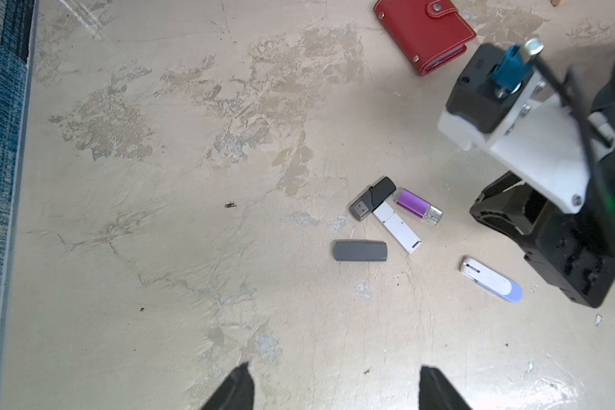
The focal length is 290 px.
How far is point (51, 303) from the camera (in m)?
0.31
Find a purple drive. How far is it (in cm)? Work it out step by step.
Position in the image: (408, 200)
Edges: (396, 193), (440, 219)
Apparent size = √((440 - 396)² + (219 - 193)²) = 51 px
Physical size ≈ 5.2 cm
Depth = focal length · physical size / apparent size = 290 · 5.2 / 51 = 29.6 cm
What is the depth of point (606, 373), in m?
0.27
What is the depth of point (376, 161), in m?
0.33
